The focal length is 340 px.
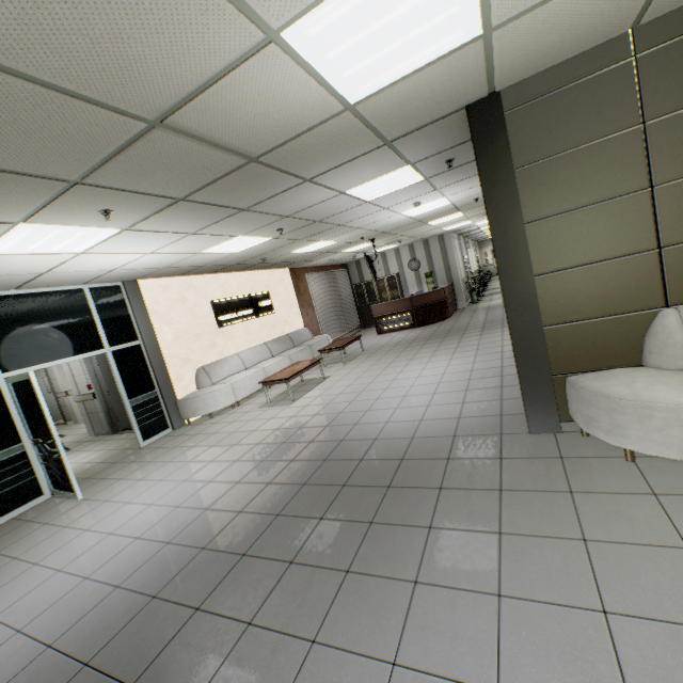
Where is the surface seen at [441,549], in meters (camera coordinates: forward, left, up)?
(2.42, -0.71, -1.47)

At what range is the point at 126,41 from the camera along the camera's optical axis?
158cm

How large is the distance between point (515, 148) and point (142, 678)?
4807mm

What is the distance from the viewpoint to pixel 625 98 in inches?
107

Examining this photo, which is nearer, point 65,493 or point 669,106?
point 669,106

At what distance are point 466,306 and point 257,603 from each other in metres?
14.4

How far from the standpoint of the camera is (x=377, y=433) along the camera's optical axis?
457 centimetres

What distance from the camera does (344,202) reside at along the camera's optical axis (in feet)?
17.6

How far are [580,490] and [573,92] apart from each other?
3.24m

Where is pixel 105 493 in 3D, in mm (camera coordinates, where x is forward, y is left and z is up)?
(4977, 3445, -2216)

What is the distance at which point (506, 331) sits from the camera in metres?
8.46

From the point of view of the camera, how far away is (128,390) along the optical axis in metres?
6.77

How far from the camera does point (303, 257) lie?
1055 cm

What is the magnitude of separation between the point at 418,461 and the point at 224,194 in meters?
3.59

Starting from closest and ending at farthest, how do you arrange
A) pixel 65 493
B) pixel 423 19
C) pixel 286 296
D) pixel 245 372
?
pixel 423 19 → pixel 65 493 → pixel 245 372 → pixel 286 296

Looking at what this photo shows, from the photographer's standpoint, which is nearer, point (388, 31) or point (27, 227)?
point (388, 31)

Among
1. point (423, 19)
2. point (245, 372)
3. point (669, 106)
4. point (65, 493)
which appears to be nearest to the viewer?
point (423, 19)

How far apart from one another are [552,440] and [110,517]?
203 inches

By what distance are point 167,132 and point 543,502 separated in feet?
12.6

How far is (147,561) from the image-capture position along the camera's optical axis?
3.15 meters

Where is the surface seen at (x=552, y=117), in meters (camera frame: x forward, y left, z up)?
(2.95, -1.82, 1.93)

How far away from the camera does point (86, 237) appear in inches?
156

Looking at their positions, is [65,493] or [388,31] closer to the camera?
[388,31]
